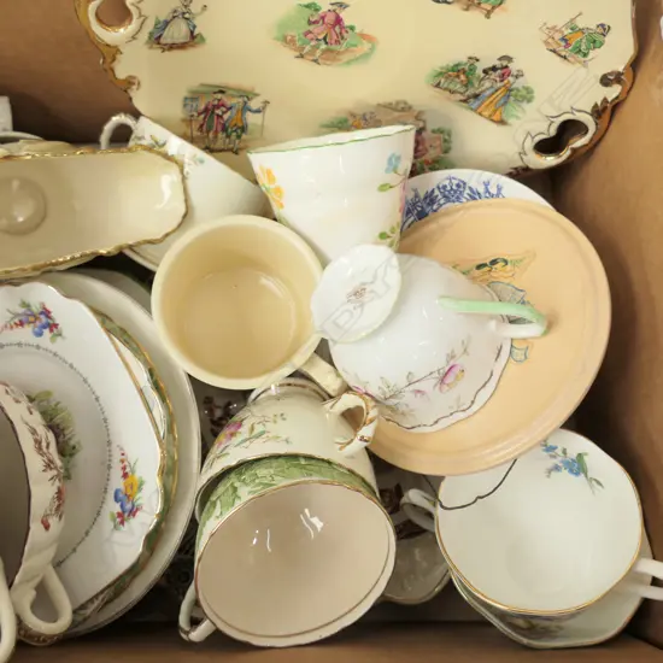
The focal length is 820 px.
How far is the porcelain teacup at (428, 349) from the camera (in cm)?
38.3
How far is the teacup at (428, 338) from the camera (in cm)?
38.3
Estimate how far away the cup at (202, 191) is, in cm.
44.6
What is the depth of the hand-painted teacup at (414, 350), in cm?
38.3
